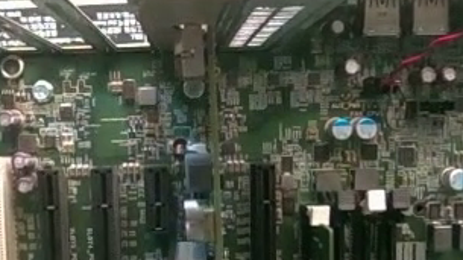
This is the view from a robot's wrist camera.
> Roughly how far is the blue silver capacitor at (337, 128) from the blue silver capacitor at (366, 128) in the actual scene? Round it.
That's roughly 0.01 meters.
